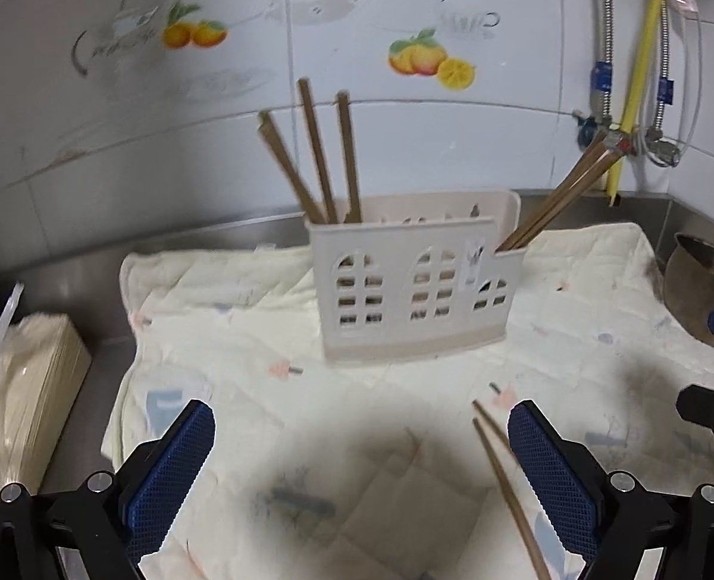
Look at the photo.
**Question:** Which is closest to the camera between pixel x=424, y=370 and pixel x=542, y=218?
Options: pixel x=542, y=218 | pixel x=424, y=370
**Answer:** pixel x=542, y=218

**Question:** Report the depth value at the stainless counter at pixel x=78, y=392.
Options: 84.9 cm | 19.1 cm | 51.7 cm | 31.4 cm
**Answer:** 31.4 cm

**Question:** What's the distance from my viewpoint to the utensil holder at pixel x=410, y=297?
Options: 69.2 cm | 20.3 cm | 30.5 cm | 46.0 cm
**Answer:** 30.5 cm

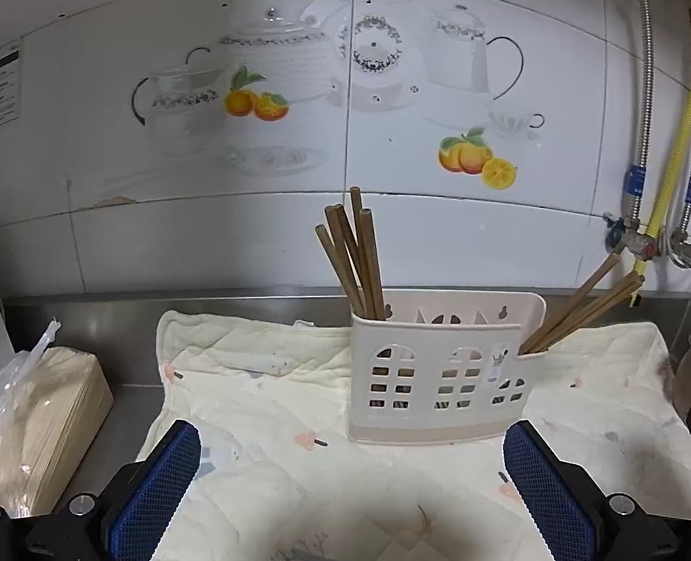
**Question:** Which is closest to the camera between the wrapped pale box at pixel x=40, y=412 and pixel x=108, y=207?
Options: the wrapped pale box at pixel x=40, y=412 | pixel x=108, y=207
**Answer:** the wrapped pale box at pixel x=40, y=412

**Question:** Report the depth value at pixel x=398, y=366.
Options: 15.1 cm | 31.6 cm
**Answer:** 31.6 cm

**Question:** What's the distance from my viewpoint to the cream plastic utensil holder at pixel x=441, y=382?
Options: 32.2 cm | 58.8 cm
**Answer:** 32.2 cm

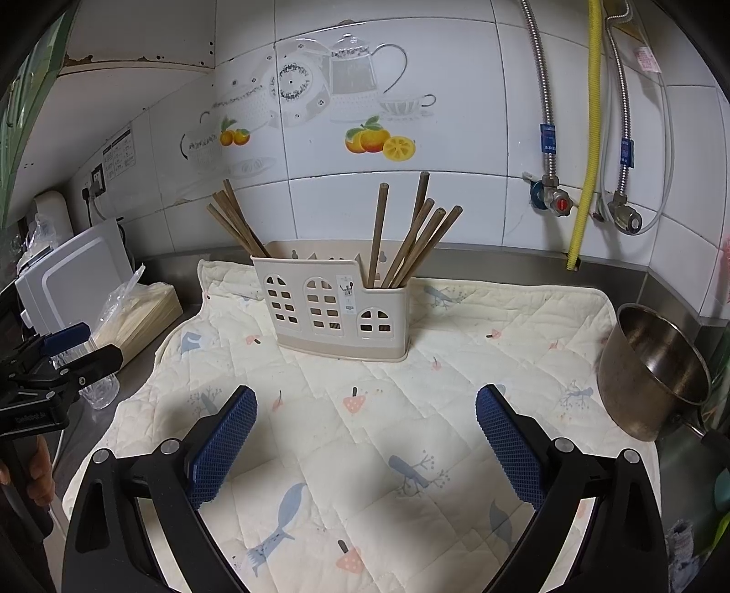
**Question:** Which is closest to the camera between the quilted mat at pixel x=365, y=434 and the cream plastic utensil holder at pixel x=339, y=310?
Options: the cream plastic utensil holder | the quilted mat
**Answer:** the quilted mat

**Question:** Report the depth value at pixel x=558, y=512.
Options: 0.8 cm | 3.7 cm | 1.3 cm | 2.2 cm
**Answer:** 3.7 cm

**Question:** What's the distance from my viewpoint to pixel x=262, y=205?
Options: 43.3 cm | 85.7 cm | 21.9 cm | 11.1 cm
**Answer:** 43.3 cm

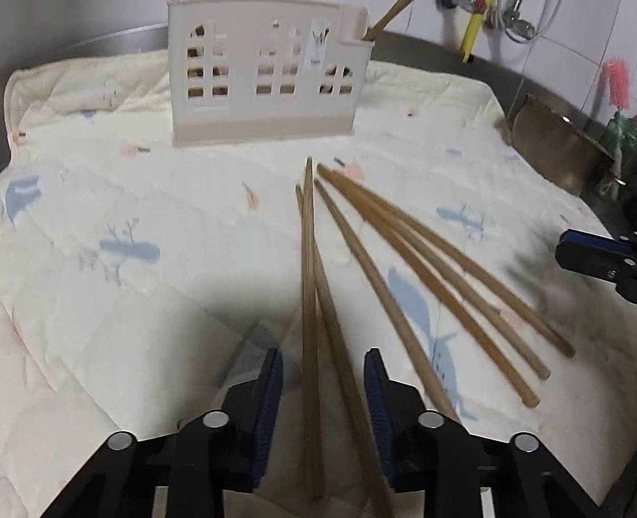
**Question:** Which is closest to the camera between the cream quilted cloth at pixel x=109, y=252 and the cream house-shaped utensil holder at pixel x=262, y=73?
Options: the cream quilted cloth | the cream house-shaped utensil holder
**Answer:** the cream quilted cloth

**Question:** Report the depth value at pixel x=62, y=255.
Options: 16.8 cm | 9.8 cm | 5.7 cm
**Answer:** 16.8 cm

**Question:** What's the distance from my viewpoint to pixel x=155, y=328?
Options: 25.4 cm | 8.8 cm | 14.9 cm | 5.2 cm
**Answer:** 14.9 cm

